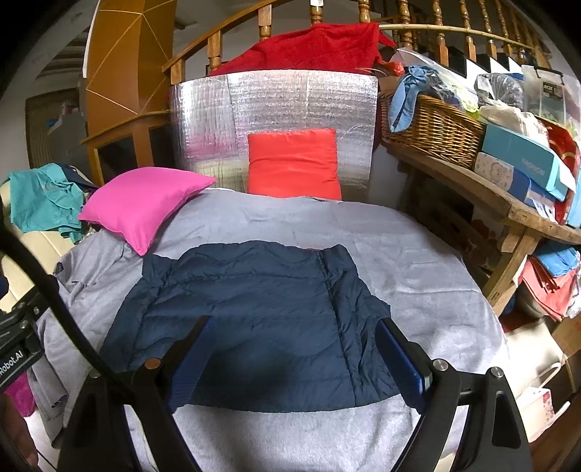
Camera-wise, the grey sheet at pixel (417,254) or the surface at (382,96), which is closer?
The grey sheet at pixel (417,254) is nearer the lens.

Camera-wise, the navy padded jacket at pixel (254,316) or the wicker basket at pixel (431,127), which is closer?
The navy padded jacket is nearer the lens.

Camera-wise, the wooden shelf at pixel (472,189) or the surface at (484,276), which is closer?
The wooden shelf at pixel (472,189) is nearer the lens.

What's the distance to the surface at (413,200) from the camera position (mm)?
Estimated at 1102 millimetres.

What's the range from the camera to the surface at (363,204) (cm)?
It's about 84.7 centimetres away.

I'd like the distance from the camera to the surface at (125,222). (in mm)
I'd estimate 496 millimetres.

